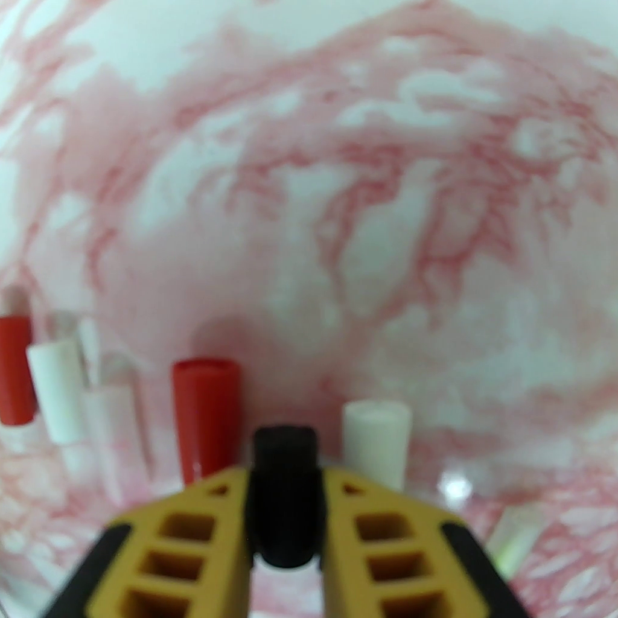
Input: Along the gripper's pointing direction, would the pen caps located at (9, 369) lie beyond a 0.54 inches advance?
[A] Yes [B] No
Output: [A]
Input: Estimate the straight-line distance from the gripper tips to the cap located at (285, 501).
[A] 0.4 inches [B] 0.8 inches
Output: [A]
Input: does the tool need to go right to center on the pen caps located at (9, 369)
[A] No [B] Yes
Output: [A]
